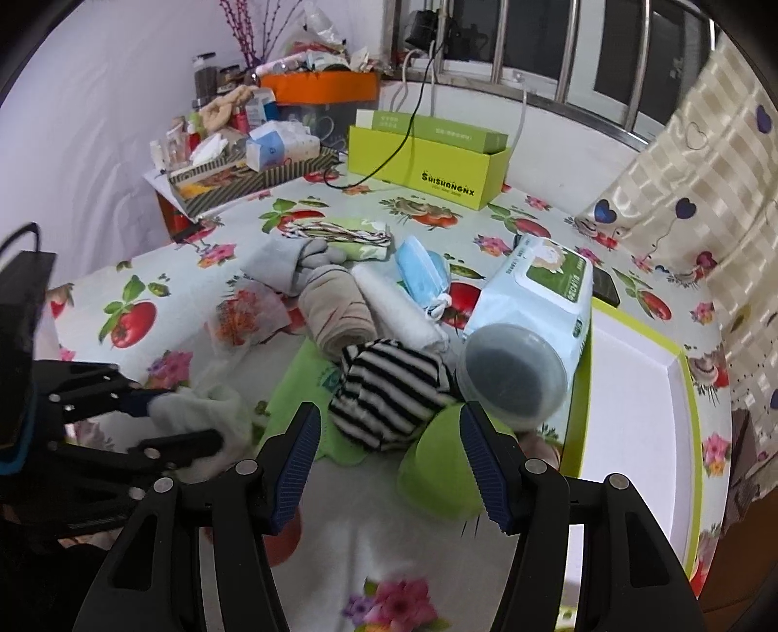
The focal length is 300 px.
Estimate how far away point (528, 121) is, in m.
0.428
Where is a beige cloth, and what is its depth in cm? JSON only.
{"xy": [333, 308], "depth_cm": 20.7}
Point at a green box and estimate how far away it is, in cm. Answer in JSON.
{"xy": [468, 178], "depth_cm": 41.0}
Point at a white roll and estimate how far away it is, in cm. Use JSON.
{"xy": [401, 319], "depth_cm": 22.4}
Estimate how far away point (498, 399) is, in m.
0.151
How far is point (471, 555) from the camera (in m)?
0.138
